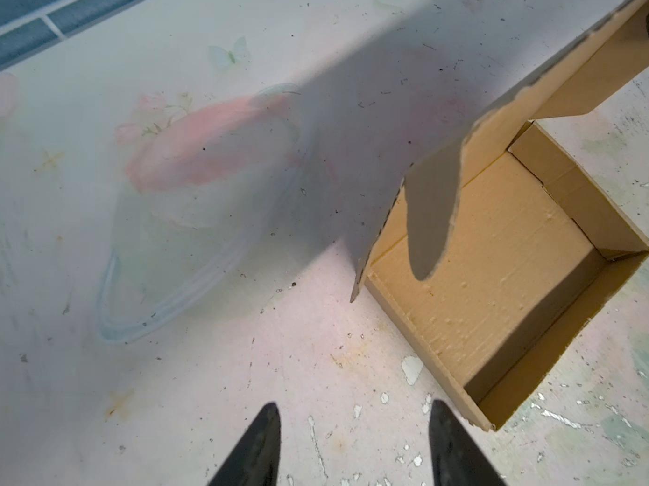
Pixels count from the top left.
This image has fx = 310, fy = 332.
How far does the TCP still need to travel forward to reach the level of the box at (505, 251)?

Something like 192 mm.

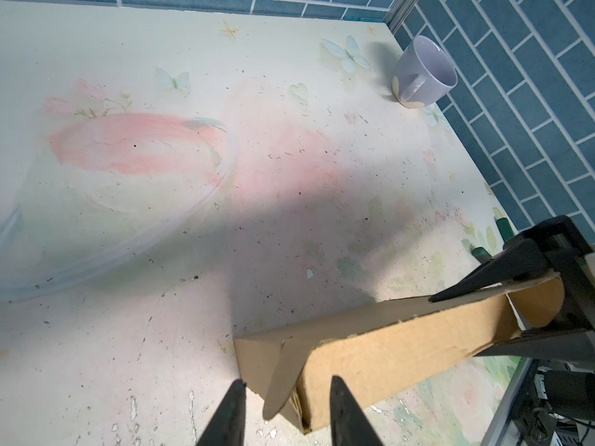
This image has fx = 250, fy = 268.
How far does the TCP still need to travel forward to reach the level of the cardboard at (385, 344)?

Something like 45 mm.

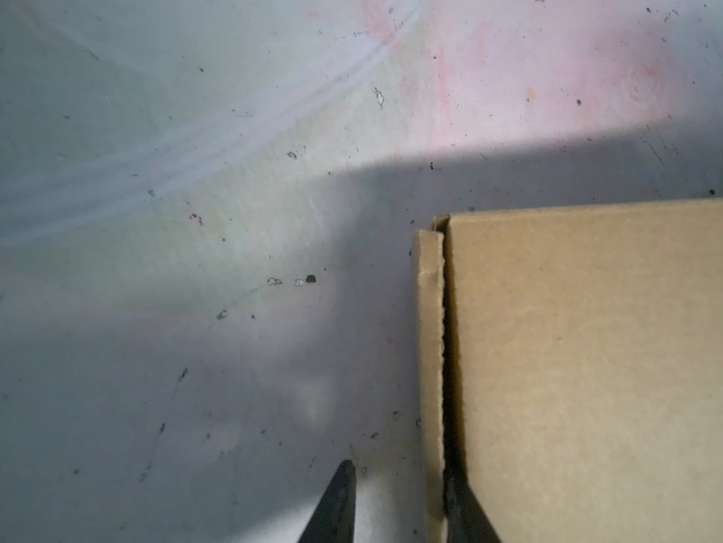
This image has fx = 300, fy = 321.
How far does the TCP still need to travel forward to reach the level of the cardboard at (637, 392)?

Something like 22 mm.

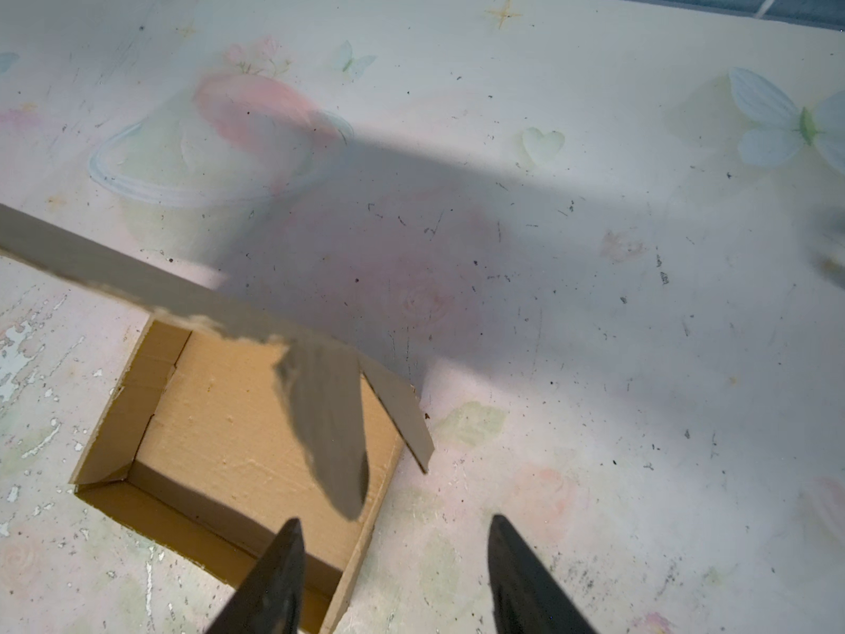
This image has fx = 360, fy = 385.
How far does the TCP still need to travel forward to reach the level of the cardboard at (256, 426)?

Something like 155 mm.

